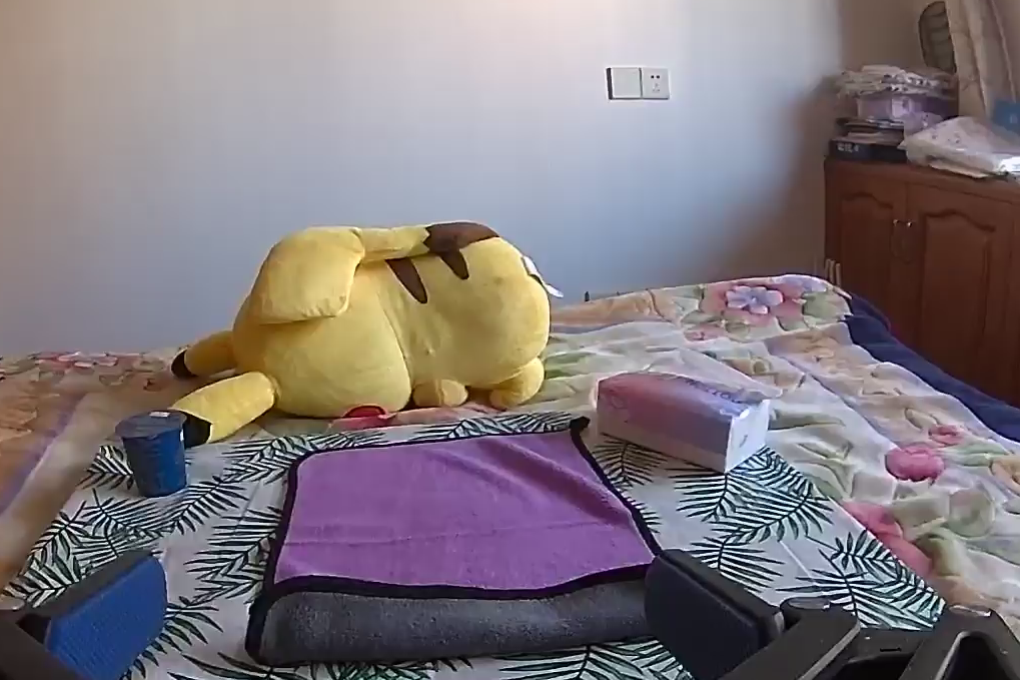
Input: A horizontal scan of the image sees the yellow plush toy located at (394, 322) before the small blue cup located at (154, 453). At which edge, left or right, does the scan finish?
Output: left
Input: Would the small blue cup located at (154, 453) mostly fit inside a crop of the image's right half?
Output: no
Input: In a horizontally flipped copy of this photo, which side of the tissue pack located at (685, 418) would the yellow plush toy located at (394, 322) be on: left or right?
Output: right
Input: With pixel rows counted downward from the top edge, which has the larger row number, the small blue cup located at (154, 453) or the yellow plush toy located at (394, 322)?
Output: the small blue cup
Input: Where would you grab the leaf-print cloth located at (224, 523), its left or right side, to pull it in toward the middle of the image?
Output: right
